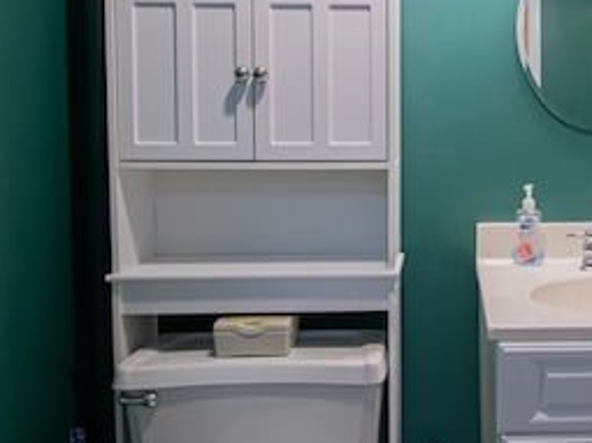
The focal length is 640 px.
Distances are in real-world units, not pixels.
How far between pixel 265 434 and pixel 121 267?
0.48m

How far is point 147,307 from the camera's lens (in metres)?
1.58

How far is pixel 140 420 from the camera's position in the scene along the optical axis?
155 centimetres

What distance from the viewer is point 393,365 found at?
4.94ft

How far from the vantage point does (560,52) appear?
58.8 inches

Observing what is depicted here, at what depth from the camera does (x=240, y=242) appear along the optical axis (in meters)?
1.71

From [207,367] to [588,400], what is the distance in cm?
79

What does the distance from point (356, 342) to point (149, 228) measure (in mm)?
574

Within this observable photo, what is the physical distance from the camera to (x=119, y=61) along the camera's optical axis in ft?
4.91

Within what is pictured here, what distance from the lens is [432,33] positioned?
155 cm

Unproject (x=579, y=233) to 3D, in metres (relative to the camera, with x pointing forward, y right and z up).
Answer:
(1.54, 0.72, -0.04)

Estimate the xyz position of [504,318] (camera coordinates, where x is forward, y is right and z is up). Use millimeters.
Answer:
(1166, 390, -183)

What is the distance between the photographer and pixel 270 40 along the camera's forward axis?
1.42 m

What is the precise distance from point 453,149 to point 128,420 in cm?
94

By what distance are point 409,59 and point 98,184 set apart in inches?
31.9

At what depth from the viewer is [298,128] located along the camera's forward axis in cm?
145

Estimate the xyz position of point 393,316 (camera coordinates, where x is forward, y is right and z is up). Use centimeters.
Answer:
(148, 23, -21)

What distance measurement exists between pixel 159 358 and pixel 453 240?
0.72 m
